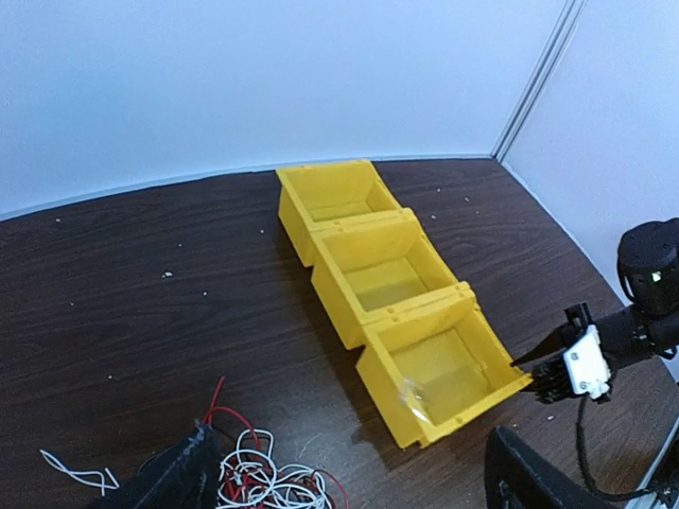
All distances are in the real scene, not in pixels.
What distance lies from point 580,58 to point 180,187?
0.83 meters

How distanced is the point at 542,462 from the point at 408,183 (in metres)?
0.59

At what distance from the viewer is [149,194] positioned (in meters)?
0.46

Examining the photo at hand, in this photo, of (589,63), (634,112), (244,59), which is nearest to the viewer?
(244,59)

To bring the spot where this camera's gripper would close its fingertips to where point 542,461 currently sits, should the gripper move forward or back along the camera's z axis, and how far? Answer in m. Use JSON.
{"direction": "back", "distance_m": 0.025}

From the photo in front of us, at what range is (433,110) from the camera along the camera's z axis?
65.2cm

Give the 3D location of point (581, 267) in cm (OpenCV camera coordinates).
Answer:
(46.2, 0.5, 60.5)

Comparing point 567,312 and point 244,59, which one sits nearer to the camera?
point 567,312

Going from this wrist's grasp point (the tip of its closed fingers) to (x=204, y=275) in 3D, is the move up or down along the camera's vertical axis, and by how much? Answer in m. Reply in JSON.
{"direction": "up", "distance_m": 0.041}

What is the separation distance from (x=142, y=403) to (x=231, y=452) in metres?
0.10

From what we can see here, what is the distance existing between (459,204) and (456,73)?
0.26m

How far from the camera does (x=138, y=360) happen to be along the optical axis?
315mm

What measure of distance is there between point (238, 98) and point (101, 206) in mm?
257

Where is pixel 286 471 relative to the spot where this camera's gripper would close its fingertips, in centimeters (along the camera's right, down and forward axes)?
(-5.7, 13.5, 19.3)

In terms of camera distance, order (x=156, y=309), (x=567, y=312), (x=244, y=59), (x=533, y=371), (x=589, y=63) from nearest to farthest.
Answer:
(x=533, y=371), (x=567, y=312), (x=156, y=309), (x=244, y=59), (x=589, y=63)

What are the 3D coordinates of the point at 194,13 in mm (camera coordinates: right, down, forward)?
(-195, -320, 347)

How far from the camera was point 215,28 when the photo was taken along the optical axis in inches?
14.79

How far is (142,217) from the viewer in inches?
17.11

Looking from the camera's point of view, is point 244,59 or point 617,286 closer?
point 244,59

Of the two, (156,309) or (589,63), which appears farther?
(589,63)

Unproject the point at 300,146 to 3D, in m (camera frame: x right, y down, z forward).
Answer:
(-0.082, -0.205, 0.591)

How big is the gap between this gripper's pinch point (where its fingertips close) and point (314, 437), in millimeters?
250

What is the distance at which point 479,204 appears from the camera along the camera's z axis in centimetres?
64.2

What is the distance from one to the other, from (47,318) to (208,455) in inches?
14.86

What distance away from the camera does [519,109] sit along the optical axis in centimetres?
73.8

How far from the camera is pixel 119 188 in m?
0.47

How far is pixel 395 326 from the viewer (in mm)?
343
